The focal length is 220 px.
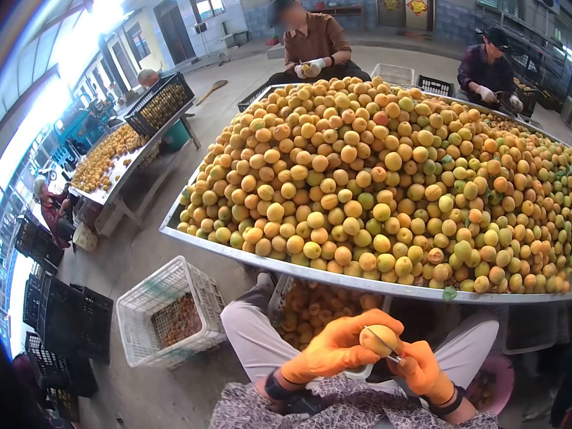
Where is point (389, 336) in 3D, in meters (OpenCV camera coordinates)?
(0.106, 0.132, 0.189)

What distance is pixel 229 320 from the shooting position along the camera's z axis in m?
0.50

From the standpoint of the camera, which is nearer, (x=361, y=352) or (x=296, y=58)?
(x=361, y=352)

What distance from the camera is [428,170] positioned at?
48.5cm

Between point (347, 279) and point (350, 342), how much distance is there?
24.5cm

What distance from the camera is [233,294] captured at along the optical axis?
97.3 cm

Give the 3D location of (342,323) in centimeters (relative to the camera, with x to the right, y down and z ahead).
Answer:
(6.3, 12.8, 22.9)

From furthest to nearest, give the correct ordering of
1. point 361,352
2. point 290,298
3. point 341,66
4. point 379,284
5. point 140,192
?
point 140,192
point 341,66
point 290,298
point 379,284
point 361,352

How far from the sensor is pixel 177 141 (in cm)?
161.8

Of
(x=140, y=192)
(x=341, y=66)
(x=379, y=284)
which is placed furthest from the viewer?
(x=140, y=192)

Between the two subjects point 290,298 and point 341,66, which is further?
point 341,66

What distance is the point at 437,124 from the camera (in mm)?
473

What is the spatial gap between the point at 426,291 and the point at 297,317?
1.345 ft

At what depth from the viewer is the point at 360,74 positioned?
1.02 meters

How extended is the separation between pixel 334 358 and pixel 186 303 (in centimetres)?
97.6

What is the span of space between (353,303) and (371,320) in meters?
0.50

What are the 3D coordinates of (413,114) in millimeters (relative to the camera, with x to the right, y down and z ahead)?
(370, -303, 522)

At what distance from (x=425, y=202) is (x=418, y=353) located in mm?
414

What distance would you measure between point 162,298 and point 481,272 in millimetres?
1251

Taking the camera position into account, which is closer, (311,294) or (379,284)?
(379,284)

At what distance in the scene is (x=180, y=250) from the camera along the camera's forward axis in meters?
1.14

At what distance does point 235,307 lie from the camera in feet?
1.74

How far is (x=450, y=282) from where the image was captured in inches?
16.29
